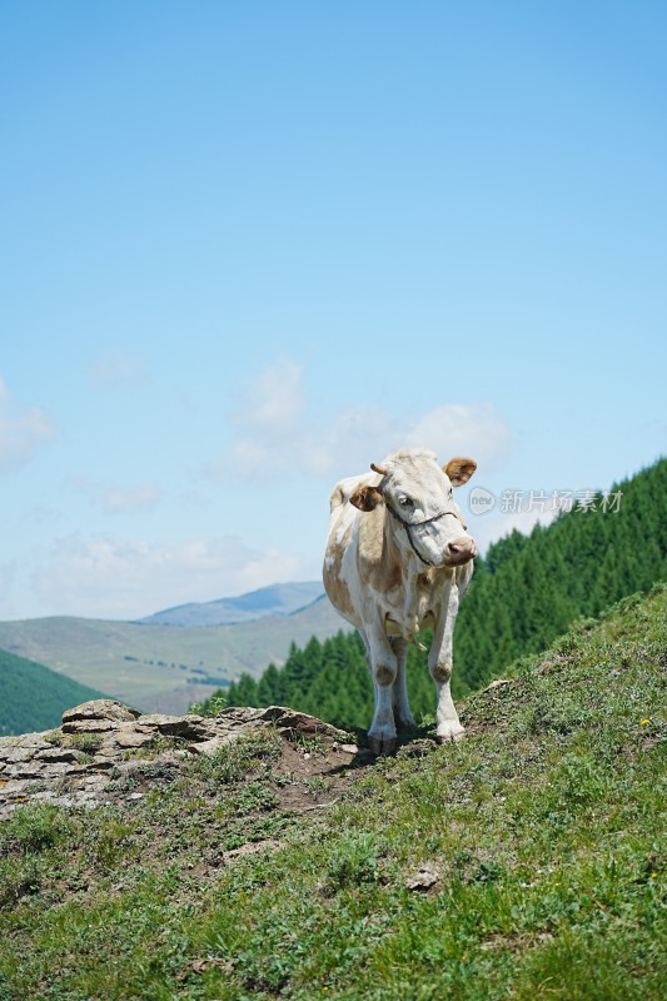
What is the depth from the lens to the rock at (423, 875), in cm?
925.0
